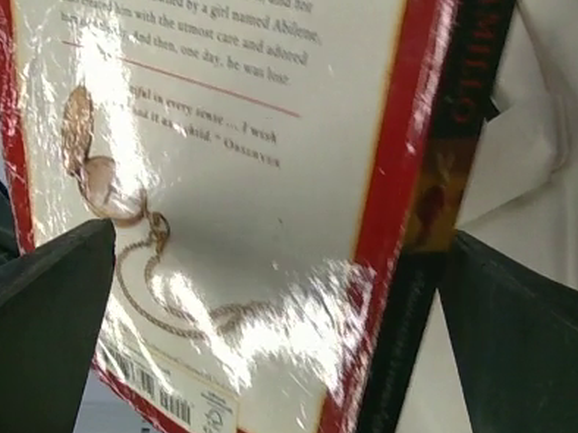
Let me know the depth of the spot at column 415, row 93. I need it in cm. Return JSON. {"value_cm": 9.7}
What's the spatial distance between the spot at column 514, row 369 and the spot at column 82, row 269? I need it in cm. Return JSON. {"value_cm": 8.9}
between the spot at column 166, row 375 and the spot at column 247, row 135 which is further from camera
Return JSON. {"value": "spot at column 166, row 375"}
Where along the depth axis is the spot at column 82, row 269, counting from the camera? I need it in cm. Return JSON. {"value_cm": 12.8}
